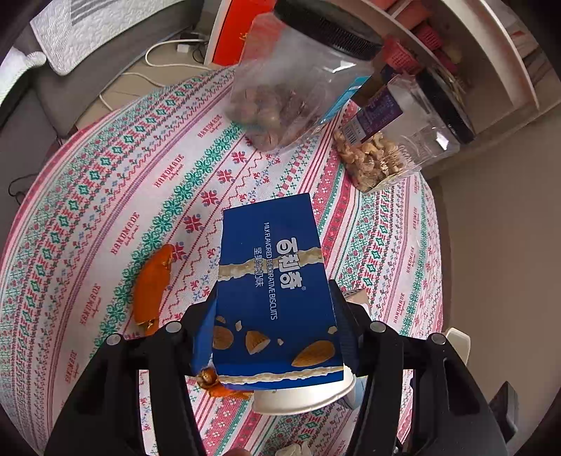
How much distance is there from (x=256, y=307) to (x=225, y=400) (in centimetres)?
13.6

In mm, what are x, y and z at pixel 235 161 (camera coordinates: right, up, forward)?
(-43, 73, 214)

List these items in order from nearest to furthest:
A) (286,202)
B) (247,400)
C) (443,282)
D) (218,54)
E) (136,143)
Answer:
1. (286,202)
2. (247,400)
3. (136,143)
4. (218,54)
5. (443,282)

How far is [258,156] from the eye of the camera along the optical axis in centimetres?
22.6

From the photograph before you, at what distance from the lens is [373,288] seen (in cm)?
23.7

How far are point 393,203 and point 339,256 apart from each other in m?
0.14

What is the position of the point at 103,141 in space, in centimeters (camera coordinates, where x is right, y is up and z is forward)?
(-18.6, 9.8, 16.2)

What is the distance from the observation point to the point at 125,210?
157 mm

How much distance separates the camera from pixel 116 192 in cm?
15.6

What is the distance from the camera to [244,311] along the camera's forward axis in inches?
3.58

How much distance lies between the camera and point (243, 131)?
0.727 feet

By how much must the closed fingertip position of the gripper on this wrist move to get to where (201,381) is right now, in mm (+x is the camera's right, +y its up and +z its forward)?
(-58, -81, 1)

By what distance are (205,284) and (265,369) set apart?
10.9 centimetres

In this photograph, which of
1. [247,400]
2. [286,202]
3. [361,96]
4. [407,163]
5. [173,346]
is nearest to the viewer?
[173,346]

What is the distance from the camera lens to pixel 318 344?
7.7cm

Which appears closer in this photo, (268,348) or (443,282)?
(268,348)

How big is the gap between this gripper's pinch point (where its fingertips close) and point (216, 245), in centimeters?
7.6

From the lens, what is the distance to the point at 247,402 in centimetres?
15.3

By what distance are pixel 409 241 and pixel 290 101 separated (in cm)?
25.1

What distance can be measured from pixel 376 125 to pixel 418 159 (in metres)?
0.06

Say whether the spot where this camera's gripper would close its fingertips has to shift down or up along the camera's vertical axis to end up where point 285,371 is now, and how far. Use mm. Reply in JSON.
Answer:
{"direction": "down", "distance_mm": 21}

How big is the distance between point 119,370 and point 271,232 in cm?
9.5

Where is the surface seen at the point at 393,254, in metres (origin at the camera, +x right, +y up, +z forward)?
(0.157, -0.030, 0.260)

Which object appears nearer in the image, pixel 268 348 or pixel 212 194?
pixel 268 348

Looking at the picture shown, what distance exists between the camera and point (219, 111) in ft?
0.73

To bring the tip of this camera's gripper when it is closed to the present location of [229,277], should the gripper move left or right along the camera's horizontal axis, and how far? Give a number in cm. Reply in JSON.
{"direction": "left", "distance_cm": 2.3}

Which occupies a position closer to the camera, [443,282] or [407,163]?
[407,163]
